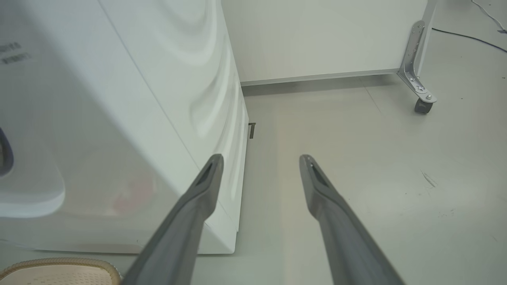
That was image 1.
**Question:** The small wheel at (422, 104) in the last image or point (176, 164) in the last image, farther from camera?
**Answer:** The small wheel at (422, 104) in the last image

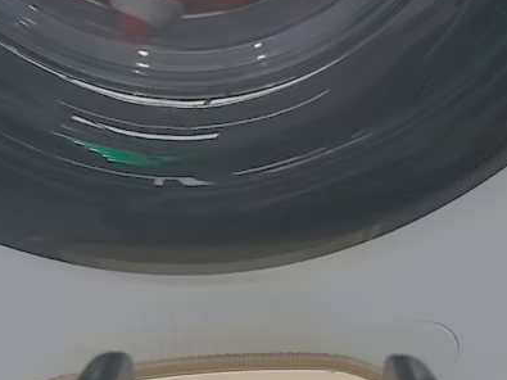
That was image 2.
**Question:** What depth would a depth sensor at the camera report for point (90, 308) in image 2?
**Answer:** 15.8 inches

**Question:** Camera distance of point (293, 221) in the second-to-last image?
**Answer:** 16.5 inches

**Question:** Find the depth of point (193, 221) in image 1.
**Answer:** 2.6 inches

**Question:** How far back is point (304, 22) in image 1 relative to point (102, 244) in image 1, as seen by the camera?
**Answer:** 8.5 inches

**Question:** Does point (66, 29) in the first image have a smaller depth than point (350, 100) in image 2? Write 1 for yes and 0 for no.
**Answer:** 1

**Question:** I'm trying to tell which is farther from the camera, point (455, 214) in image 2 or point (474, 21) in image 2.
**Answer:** Point (455, 214) in image 2

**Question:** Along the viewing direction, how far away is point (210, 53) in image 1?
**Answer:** 12.7 inches

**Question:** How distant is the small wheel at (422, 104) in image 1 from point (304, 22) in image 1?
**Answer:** 17.0 inches

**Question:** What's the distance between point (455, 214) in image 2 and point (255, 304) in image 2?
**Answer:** 5.5 inches

